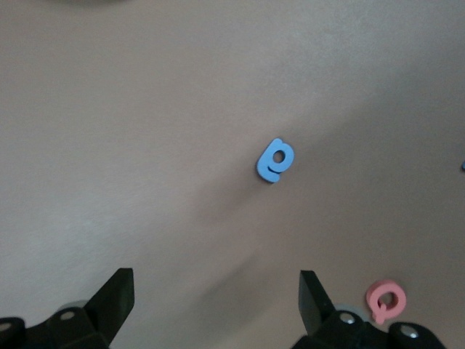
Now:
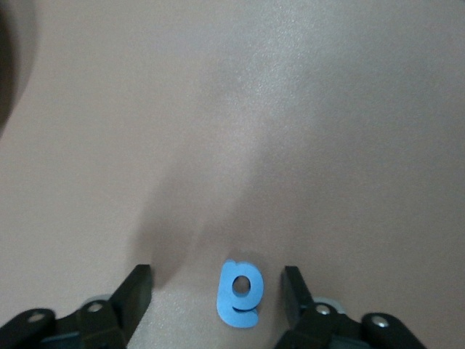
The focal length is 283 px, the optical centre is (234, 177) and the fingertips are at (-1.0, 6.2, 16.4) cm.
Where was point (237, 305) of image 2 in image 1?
[271, 165]
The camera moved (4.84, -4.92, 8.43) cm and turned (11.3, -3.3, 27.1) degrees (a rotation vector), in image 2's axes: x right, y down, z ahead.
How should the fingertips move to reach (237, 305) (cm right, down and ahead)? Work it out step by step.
Same point in image 1: (271, 165)
Lens distortion: small
With the camera's turn undone = (271, 165) rotated by (-11.3, 3.3, -27.1) degrees = (291, 200)
Shift in y = 200 - 305 = -105 px
Pixels from centre = 200 - 177 = 23 px
Depth = (focal length · move down - pixels from centre · move ahead) / shift = (283 · (-4.92) - 23 · 8.43) / (-105) = (-1392.36 - 193.89) / (-105) = -1586.25 / (-105) = 15.1 cm
Right of the camera = (x - centre x) · depth / focal length = (237 - 234) · 15.1 / 283 = 0.2 cm
Down from the camera = (y - centre y) · depth / focal length = (305 - 177) · 15.1 / 283 = 6.8 cm
From the fingertips = (right, down, depth) - fingertips = (0.2, 6.8, 15.1) - (-1.0, 6.2, 16.4) = (1.2, 0.6, -1.3) cm
Would the fingertips close on that exact spot? yes
